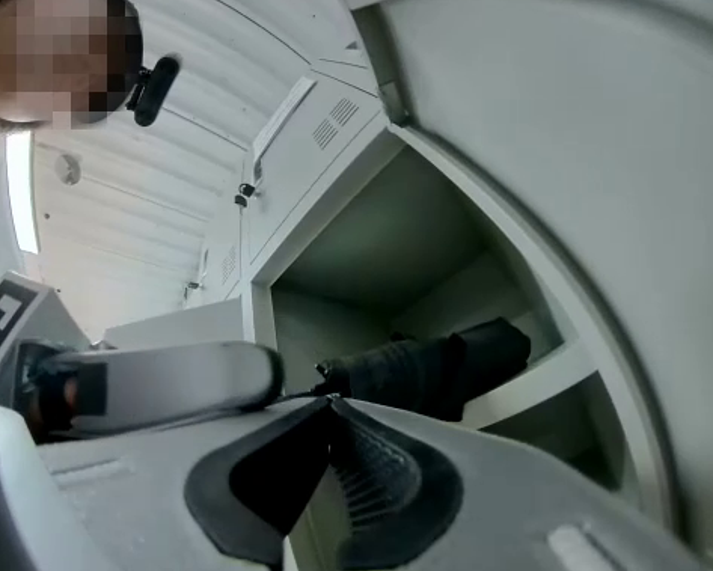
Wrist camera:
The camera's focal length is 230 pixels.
Looking at the point at <361, 262> and the point at <379, 222>, the one further back is the point at <361, 262>.
The distance from the camera to the point at <448, 270> is 0.492 meters.
Seen from the camera, the point at <475, 312> lies at a depth of 0.466 meters.
The Euclidean distance from the point at <361, 262> to the point at <475, 312> measures 0.286 meters.
The z-distance from the camera to the point at <382, 133> is 0.182 meters.
